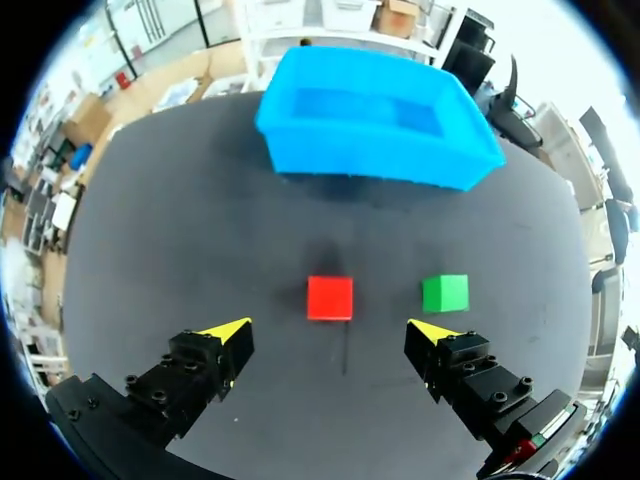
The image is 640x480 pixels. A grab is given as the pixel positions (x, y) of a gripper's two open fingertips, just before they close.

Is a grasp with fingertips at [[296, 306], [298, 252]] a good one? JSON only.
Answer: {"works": false, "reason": "finger_hits_object"}

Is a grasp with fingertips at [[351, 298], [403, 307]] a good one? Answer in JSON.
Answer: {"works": false, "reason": "finger_hits_object"}

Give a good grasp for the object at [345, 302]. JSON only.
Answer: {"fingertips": [[294, 298], [360, 299]]}

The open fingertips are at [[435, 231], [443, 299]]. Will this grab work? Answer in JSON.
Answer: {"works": false, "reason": "finger_hits_object"}

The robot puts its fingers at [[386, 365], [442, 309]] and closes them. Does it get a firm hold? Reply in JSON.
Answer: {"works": false, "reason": "finger_hits_object"}

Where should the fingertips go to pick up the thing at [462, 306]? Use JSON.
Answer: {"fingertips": [[413, 319], [462, 272]]}

